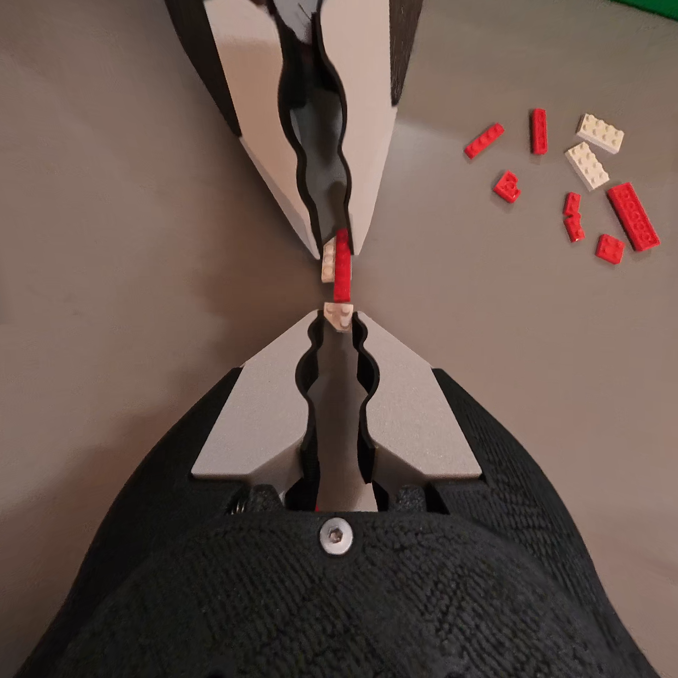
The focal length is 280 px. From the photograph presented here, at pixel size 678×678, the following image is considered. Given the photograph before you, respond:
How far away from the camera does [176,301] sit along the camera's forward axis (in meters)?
0.157

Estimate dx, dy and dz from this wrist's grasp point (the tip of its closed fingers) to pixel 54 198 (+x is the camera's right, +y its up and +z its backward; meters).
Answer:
(-0.155, 0.063, -0.002)

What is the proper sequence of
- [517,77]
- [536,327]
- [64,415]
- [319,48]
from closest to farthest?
[319,48], [64,415], [536,327], [517,77]

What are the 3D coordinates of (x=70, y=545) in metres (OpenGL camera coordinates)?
(-0.129, -0.099, -0.136)

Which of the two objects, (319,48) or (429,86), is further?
(429,86)

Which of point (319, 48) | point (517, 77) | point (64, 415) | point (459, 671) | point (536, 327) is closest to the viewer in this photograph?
point (459, 671)

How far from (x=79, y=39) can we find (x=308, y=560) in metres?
0.287

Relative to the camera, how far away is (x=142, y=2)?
0.578 feet

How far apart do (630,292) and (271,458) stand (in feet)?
0.834

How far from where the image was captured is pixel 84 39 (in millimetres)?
169

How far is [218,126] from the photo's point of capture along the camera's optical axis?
0.566 ft

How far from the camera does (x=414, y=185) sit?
0.602ft

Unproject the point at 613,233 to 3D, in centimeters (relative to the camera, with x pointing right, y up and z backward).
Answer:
(19.0, 7.3, -19.7)

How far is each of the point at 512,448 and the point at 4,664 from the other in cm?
23.3

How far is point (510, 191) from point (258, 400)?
0.680 feet

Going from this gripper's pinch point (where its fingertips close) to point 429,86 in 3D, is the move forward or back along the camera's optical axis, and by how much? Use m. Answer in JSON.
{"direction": "forward", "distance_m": 0.041}

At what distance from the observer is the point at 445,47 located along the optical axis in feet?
0.656

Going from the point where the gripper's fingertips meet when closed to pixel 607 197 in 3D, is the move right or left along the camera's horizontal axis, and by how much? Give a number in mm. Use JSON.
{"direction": "right", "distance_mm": 189}

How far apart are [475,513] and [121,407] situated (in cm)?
16.6

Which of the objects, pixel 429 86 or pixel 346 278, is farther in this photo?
pixel 429 86

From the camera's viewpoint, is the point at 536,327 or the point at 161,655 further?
the point at 536,327

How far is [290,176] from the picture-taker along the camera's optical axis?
0.130 meters

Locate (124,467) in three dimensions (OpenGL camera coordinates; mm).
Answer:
(-108, -65, -143)

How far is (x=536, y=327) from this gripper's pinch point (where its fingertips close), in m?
0.130

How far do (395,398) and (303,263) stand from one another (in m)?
0.111

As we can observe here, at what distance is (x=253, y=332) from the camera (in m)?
0.160

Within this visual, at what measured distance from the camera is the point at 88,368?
0.147 metres
